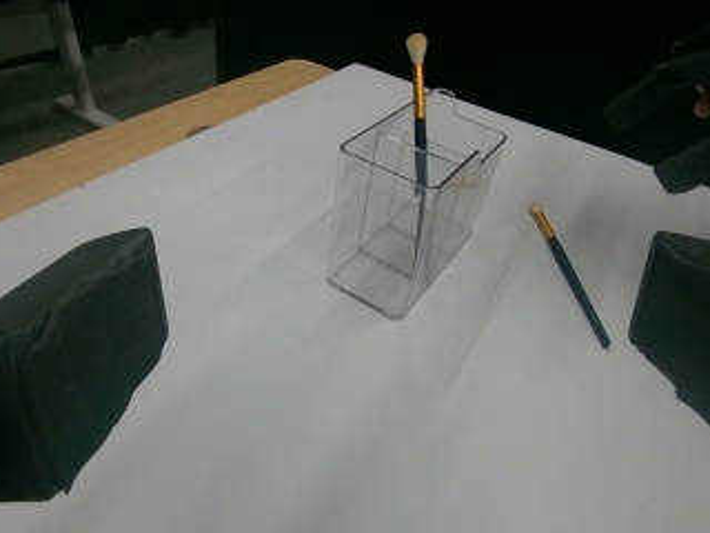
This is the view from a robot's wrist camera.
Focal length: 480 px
Prompt: Tell me if point x=495, y=200 is beyond 90 cm from the camera.
Response: no

Prompt: depth of point x=251, y=458
No need to be exact.
Response: 24 cm

Prompt: closest to cam between point x=154, y=103 and point x=151, y=487?
Response: point x=151, y=487

Prompt: Say how far point x=216, y=443 is from point x=347, y=407. No need to be exact.
Response: 7 cm

Prompt: Is it point x=347, y=407 or point x=151, y=52 that's farther from the camera?
Response: point x=151, y=52

